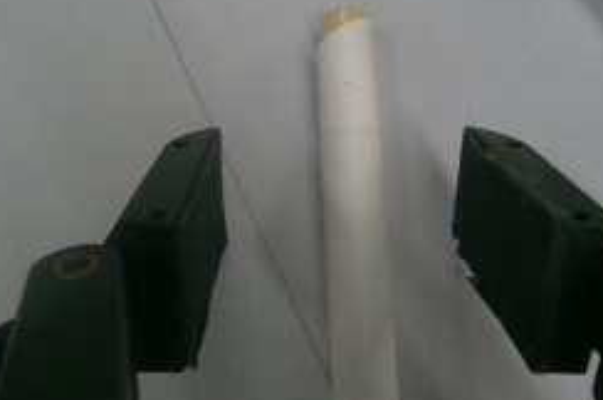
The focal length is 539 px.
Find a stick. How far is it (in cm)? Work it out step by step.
Position in the image: (357, 215)
Edge pixels: (323, 225), (384, 220)
Span in pixels = √((384 - 323)² + (225 - 220)²) = 61 px
True span ≈ 1.3 cm
Depth = focal length · true span / span in pixels = 539 · 1.3 / 61 = 11.5 cm
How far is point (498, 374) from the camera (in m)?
0.109
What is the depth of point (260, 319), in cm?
11.5
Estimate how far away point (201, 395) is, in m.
0.112
